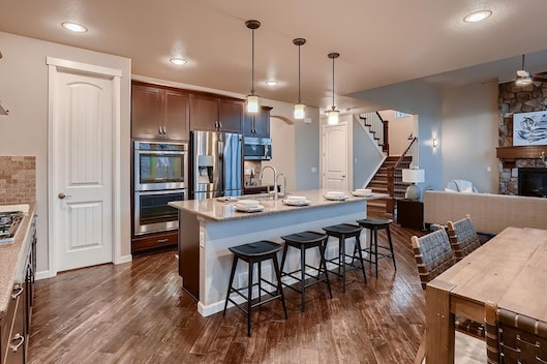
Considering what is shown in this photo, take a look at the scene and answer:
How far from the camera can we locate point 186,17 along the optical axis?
103 inches

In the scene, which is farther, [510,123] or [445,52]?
[510,123]

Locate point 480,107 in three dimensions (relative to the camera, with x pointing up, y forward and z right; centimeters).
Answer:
(199, 814, 544)

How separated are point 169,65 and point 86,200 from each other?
6.52 feet

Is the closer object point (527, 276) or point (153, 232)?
point (527, 276)

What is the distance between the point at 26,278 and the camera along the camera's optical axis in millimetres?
1759

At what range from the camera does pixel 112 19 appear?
2.65 metres

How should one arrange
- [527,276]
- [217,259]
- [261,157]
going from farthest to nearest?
[261,157] → [217,259] → [527,276]

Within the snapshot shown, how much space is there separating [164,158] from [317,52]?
8.23ft

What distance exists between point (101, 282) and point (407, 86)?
7397 millimetres

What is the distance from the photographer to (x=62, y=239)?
3.44 metres

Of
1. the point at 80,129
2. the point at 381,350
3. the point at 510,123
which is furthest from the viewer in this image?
the point at 510,123

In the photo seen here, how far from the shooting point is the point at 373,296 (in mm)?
3139

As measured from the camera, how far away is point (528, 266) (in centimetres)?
168

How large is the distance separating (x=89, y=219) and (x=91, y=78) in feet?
5.56

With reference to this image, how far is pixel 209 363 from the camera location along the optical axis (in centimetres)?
205

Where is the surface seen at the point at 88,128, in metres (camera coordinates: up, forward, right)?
(0.64, 3.54, -2.20)

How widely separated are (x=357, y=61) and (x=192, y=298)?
330cm

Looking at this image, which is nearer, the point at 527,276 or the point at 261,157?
the point at 527,276

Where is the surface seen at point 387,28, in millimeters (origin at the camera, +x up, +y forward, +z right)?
(1460, 2866, 1076)

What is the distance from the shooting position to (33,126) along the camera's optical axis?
10.3 feet

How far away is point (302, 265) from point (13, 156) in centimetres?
309

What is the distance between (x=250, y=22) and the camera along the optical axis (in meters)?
2.68
